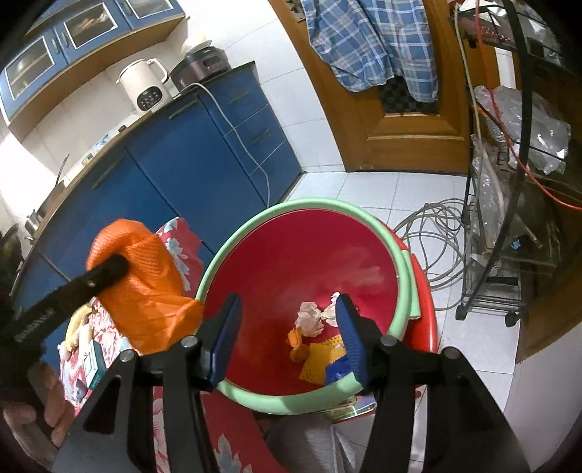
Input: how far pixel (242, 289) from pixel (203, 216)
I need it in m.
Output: Around 0.649 metres, point to point.
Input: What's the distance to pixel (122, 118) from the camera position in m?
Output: Around 0.845 metres.
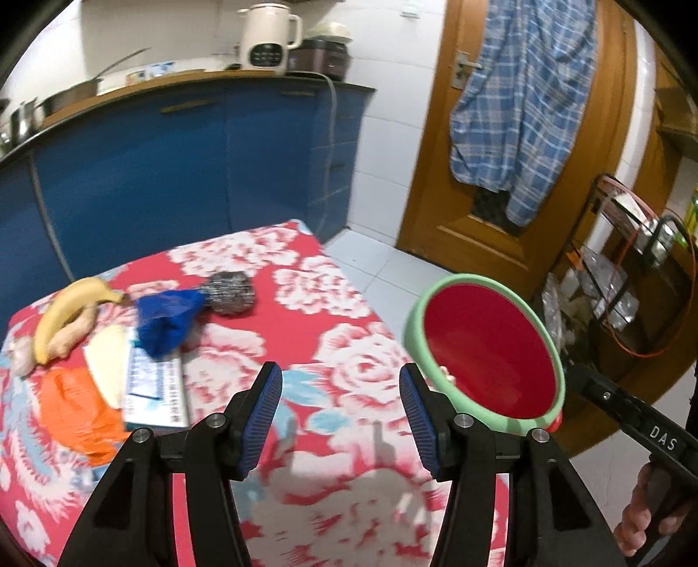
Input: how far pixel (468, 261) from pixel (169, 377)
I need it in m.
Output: Around 1.296 metres, point to point.
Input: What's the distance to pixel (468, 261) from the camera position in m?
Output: Around 1.204 metres.
